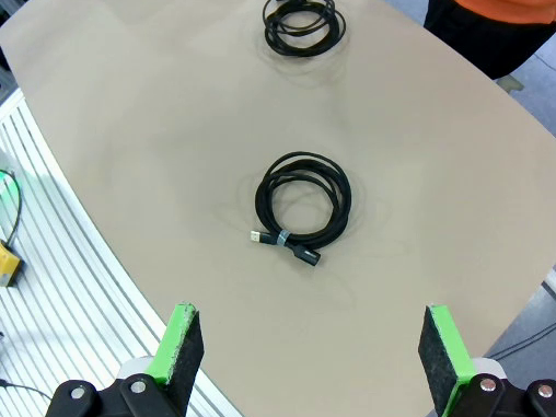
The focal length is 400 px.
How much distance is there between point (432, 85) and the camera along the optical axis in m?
0.56

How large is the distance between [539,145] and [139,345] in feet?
2.41

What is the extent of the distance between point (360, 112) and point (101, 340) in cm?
59.6

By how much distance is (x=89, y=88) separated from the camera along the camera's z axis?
0.65 m

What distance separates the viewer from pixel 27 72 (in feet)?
2.29

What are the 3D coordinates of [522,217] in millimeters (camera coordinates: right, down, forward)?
(337, 12, 482)

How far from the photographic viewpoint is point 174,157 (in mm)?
579

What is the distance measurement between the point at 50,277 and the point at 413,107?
736 mm

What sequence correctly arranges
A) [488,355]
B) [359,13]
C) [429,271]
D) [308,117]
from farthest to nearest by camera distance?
[488,355], [359,13], [308,117], [429,271]

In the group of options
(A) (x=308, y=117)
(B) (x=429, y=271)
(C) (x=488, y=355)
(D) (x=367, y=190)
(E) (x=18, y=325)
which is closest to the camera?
(B) (x=429, y=271)

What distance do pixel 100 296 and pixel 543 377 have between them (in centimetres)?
143.8

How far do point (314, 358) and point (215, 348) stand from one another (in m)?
0.13

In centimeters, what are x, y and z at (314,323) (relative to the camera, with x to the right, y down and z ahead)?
(4.5, 14.3, 48.4)

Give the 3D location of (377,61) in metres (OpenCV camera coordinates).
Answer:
(0.152, -0.228, 0.581)

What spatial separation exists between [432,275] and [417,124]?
216mm

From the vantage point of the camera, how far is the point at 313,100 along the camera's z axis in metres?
0.57

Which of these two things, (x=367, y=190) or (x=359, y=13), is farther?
(x=359, y=13)

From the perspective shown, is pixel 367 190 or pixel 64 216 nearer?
pixel 367 190

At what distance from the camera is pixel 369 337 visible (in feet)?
1.54

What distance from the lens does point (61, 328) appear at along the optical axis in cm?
68.1

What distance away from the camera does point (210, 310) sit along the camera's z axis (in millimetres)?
507

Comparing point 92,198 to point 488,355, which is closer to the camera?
point 92,198

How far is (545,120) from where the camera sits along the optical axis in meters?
1.40
